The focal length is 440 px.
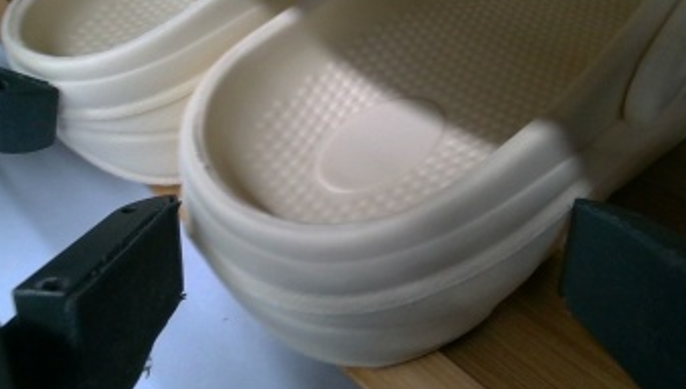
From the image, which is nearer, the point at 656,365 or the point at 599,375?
the point at 656,365

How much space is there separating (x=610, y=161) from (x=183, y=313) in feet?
0.412

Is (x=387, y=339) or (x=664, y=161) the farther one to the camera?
(x=664, y=161)

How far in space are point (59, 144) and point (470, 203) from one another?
179 mm

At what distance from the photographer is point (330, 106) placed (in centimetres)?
15.8

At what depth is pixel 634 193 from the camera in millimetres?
147

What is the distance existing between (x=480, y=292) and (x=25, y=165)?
0.185 m

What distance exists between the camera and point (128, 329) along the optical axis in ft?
0.227

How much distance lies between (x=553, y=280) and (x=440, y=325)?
1.68 inches

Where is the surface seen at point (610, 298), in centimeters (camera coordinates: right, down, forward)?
(4.7, 1.8, 7.9)

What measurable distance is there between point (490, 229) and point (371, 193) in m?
0.049

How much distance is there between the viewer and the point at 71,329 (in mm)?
57

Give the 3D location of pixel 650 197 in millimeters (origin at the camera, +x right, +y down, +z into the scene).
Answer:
(100, 1, 146)

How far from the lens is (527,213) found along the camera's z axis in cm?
9.2

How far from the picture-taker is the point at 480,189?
8.4 cm

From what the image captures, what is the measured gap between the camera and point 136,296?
71mm

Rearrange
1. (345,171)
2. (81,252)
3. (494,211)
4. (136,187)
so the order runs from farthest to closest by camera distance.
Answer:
(136,187)
(345,171)
(494,211)
(81,252)

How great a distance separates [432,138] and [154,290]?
3.92 inches

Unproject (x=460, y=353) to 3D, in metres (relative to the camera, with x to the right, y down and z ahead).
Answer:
(0.032, 0.043, 0.122)

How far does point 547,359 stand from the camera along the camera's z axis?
119 mm

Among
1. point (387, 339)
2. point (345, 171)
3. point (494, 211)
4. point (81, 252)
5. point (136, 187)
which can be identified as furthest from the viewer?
point (136, 187)

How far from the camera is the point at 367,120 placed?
0.155 m
